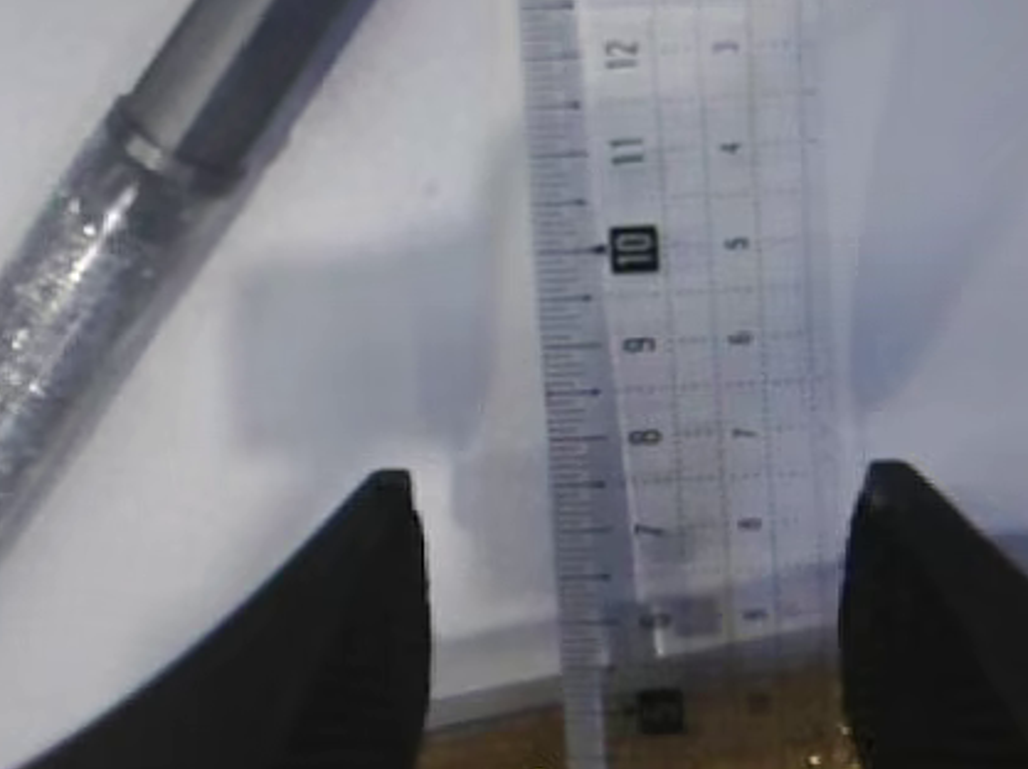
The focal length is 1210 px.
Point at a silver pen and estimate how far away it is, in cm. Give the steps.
Location: (99, 297)
Edge pixels: (8, 265), (139, 353)
Size in the image = sqrt((139 - 8)**2 + (353 - 265)**2) = 158 px
Real size ~ 1.6 cm
Distance from the camera = focal length * real size / size in the image = 1210 * 1.6 / 158 = 12.3 cm
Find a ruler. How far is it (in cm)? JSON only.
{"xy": [676, 195], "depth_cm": 13.0}
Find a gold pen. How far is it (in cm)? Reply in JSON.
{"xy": [775, 748], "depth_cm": 13.3}
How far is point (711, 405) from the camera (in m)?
0.135
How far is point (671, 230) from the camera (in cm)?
13.1
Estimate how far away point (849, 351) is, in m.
0.134
